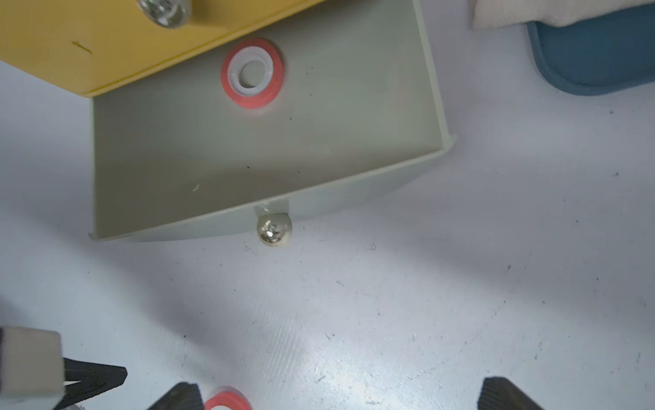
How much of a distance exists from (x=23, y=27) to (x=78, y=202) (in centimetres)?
22.9

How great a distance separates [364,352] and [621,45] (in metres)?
0.26

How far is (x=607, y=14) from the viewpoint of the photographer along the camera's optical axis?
0.20m

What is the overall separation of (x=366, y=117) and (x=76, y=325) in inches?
13.58

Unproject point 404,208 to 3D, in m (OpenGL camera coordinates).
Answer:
(0.059, -0.003, -0.225)

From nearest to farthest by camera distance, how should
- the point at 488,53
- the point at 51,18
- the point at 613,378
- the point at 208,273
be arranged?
the point at 51,18 < the point at 613,378 < the point at 488,53 < the point at 208,273

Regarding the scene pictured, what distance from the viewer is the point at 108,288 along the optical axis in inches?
11.08

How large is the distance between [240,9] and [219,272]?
7.53 inches

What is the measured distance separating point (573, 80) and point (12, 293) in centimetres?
56.7

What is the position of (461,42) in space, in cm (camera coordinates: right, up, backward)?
(10.2, 11.5, -23.3)

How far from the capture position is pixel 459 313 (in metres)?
0.21

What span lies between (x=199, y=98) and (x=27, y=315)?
12.72 inches

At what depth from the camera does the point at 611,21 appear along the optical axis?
0.21 meters

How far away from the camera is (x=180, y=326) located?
25.6cm

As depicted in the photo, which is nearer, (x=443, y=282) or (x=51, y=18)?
(x=51, y=18)

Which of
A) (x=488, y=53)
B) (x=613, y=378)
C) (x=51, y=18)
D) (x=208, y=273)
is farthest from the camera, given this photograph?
(x=208, y=273)

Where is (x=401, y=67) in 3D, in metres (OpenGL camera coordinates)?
(0.037, 0.064, -0.153)

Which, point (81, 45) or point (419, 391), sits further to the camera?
point (419, 391)

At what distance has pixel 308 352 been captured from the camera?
226 millimetres

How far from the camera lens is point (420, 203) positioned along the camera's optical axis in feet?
0.73

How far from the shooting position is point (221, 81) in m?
0.20

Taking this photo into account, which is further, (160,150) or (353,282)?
(353,282)

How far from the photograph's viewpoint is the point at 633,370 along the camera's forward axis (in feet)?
0.58
